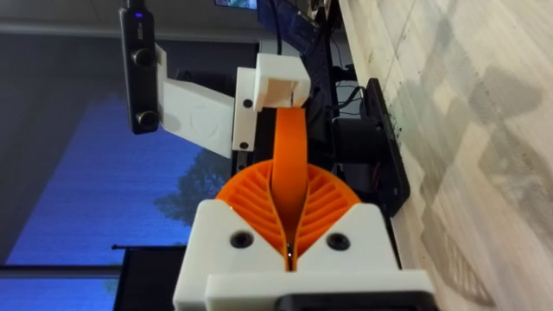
the surface at 176,201 distance from viewpoint (feet) = 8
the surface at 144,270 distance from viewpoint (feet) = 6
the surface at 187,210 distance from viewpoint (feet) = 8
the surface at 138,217 distance from viewpoint (feet) = 8
the surface at 14,250 distance from viewpoint (feet) = 7
